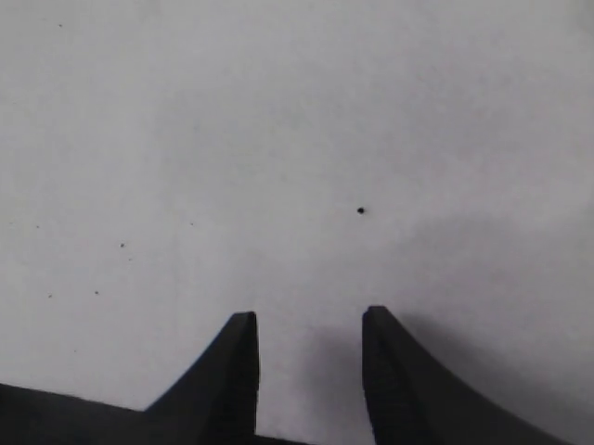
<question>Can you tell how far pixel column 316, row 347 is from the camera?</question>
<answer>Close to 0.141 metres.</answer>
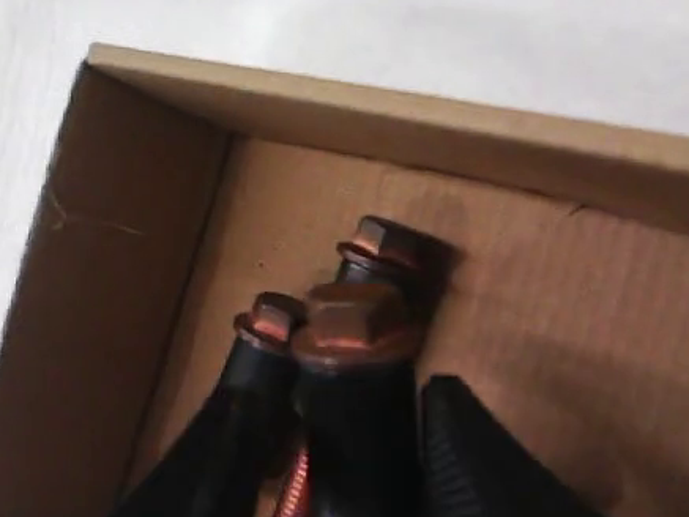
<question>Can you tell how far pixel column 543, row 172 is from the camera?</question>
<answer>Close to 0.132 metres.</answer>
